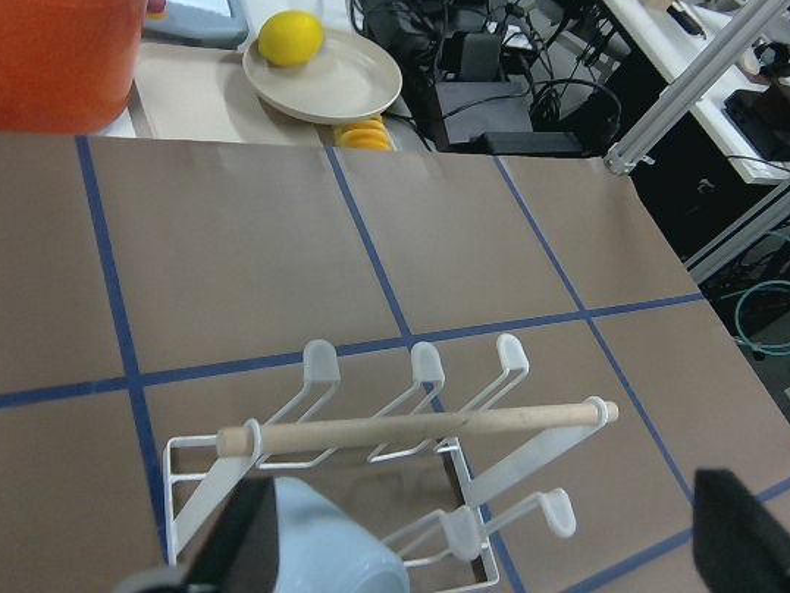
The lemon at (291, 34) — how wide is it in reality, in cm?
roughly 7.8 centimeters
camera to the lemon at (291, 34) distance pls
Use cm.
roughly 84.1 centimeters
